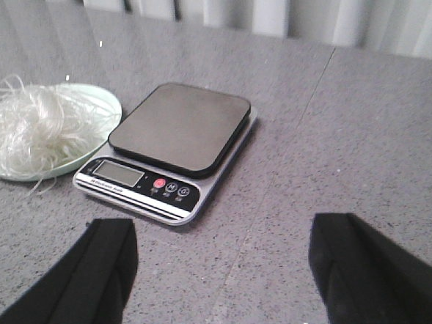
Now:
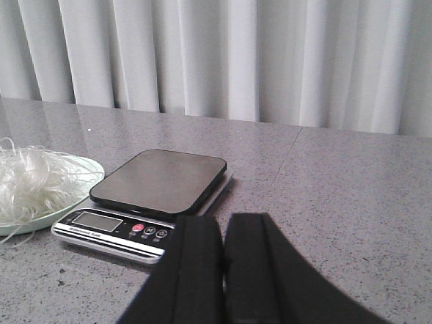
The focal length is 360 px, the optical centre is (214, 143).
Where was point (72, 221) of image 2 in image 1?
[93, 171]
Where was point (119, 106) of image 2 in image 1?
[130, 9]
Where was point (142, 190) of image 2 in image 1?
[162, 140]
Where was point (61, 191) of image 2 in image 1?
[78, 138]
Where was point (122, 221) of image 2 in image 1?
[143, 173]
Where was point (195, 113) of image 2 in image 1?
[215, 23]
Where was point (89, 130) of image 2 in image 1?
[101, 44]
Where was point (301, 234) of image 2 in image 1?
[325, 191]
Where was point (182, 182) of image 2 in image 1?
[204, 130]
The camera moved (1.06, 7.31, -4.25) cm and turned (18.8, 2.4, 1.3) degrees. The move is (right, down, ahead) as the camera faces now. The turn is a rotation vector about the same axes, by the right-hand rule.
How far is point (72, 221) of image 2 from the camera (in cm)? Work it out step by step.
Same point in image 1: (93, 171)
Lens distortion: small
Without the rotation = (93, 171) rotated by (-18.8, -2.4, -1.3) degrees = (67, 303)
Disparity in y = 303 - 221 = 82 px
Pixels from centre = 303 - 143 = 160 px
Depth = (focal length * move down - pixels from centre * move ahead) / disparity = (360 * 7.31 - 160 * (-4.25)) / 82 = (2631.6 - (-680)) / 82 = 3311.6 / 82 = 40.4 cm
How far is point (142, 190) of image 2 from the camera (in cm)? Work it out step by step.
Same point in image 1: (162, 140)
Lens distortion: small
Without the rotation = (162, 140) rotated by (-18.8, -2.4, -1.3) degrees = (144, 264)
Disparity in y = 264 - 190 = 74 px
Pixels from centre = 264 - 143 = 121 px
Depth = (focal length * move down - pixels from centre * move ahead) / disparity = (360 * 7.31 - 121 * (-4.25)) / 74 = (2631.6 - (-514.25)) / 74 = 3145.85 / 74 = 42.5 cm
